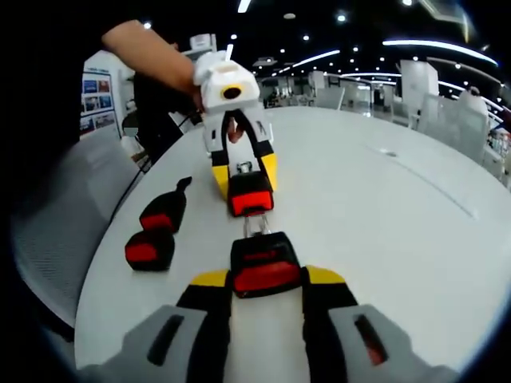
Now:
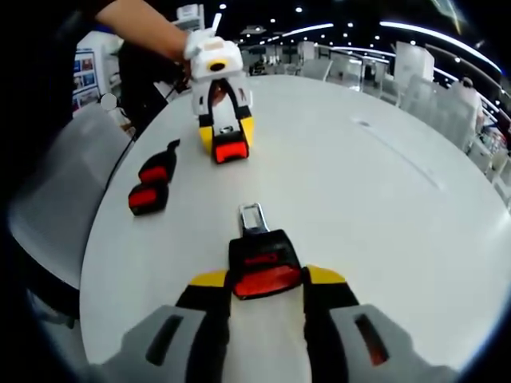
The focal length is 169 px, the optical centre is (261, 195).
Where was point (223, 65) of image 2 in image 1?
[238, 91]
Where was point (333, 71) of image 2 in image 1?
[344, 99]
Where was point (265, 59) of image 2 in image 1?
[278, 91]
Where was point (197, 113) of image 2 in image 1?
[209, 150]
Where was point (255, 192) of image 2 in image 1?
hidden
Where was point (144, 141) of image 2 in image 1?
[152, 176]
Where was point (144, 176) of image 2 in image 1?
[145, 223]
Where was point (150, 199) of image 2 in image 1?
[149, 258]
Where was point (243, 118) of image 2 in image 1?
[263, 155]
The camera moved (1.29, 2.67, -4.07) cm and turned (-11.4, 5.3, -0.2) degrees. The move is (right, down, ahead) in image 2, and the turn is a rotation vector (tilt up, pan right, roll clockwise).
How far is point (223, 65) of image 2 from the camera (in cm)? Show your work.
Same point in image 1: (238, 91)
Lens distortion: too large to triangulate
Estimated depth ≈ 17.6 cm
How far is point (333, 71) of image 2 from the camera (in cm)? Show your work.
Same point in image 1: (344, 99)
Lens distortion: too large to triangulate
Estimated depth ≈ 401.5 cm
